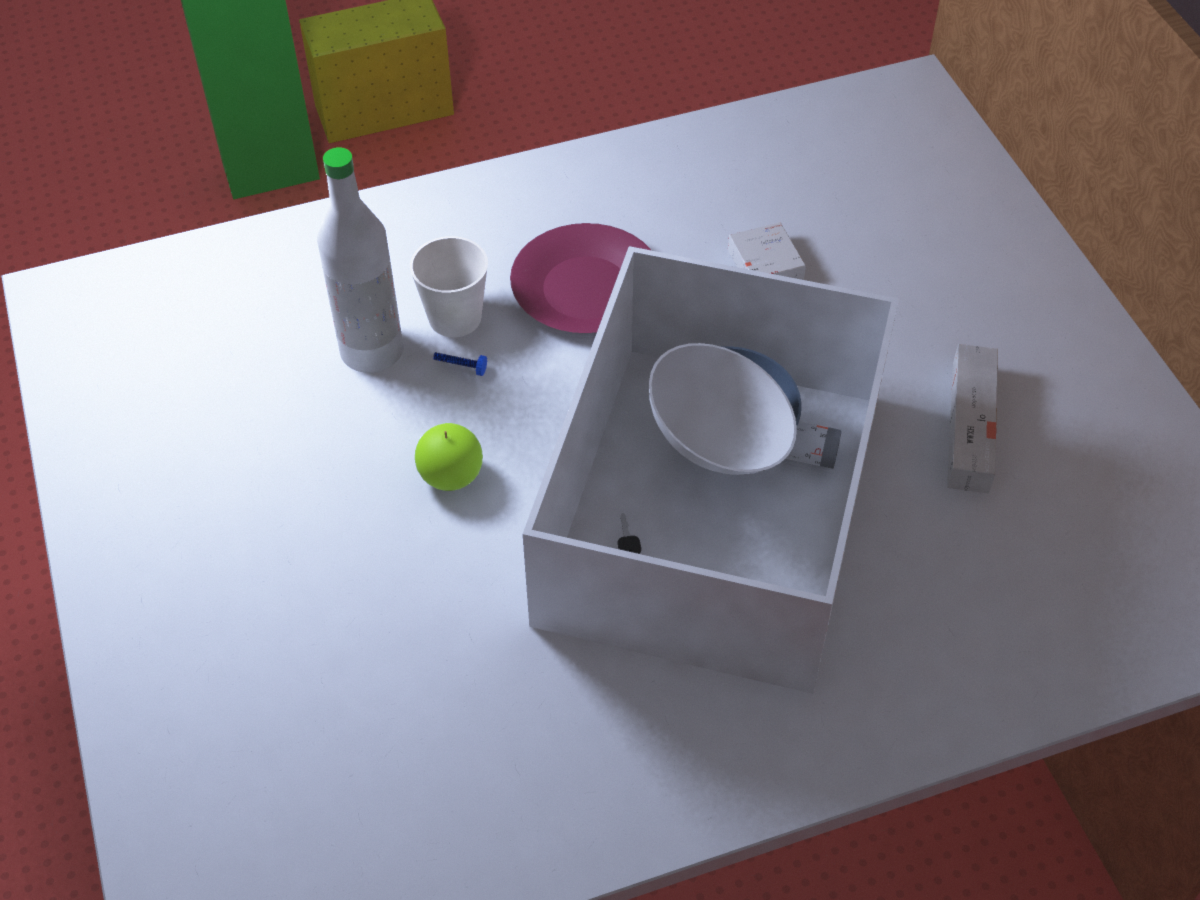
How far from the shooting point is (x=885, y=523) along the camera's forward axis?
68.14 inches

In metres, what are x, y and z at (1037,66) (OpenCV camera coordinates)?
(0.542, -0.475, 1.965)

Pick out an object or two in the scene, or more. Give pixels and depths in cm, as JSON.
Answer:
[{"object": "bottle", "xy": [358, 273], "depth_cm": 173.4}, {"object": "plate", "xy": [571, 274], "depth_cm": 195.6}]

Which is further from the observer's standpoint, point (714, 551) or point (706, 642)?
point (714, 551)

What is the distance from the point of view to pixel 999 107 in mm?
2083

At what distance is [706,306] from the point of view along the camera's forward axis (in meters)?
1.78

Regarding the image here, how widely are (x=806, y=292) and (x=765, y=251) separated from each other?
0.23m

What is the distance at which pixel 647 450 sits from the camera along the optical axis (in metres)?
1.79

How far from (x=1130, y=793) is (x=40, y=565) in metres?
1.81

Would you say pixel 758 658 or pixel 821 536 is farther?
pixel 821 536

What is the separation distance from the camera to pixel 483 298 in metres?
1.88

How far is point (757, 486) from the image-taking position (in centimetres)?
175.8

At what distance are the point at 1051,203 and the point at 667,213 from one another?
490 millimetres

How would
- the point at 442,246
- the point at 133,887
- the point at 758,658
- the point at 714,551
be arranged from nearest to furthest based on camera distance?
the point at 133,887 → the point at 758,658 → the point at 714,551 → the point at 442,246

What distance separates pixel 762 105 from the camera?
215.4 centimetres

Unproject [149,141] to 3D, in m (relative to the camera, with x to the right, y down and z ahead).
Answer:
(-0.964, -0.660, 3.393)

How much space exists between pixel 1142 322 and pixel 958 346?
24.1 cm

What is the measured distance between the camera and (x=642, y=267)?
1.76 meters
